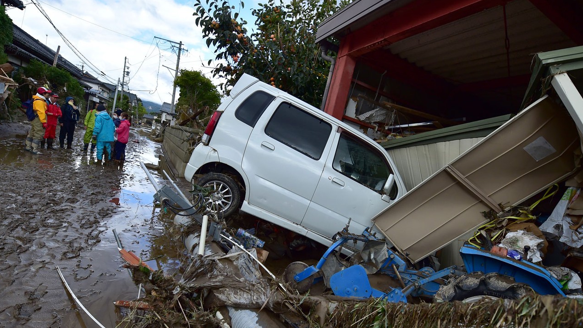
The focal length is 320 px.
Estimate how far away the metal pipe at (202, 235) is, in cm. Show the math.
Endpoints: (206, 215), (200, 255)
True span ≈ 38.0 cm
Span in pixels = √((206 - 200)² + (255 - 215)²) = 40 px
Distance from the camera = focal length × true span / span in pixels = 320 × 38.0 / 40 = 304.0 cm
